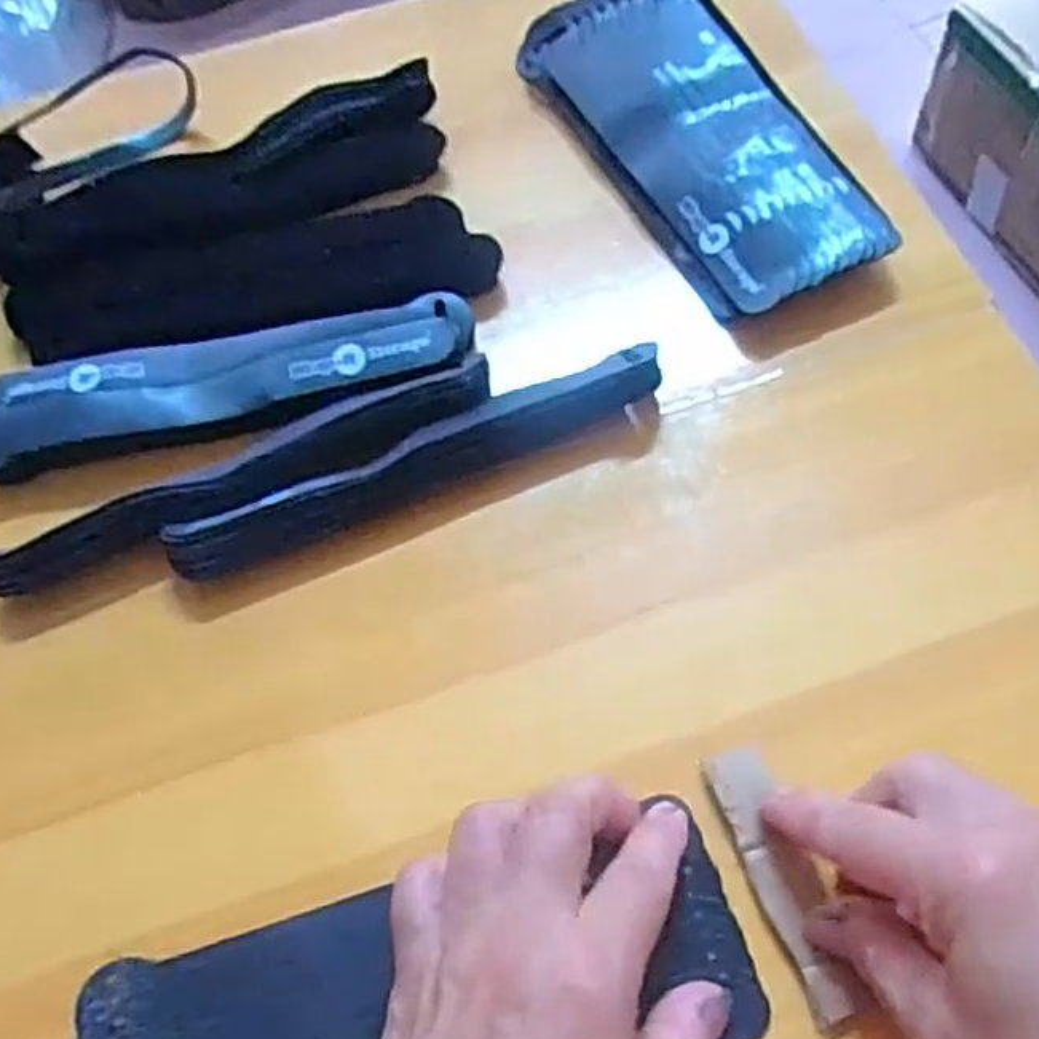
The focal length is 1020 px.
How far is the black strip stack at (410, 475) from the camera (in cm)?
40.0
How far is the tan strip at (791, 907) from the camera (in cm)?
32.5
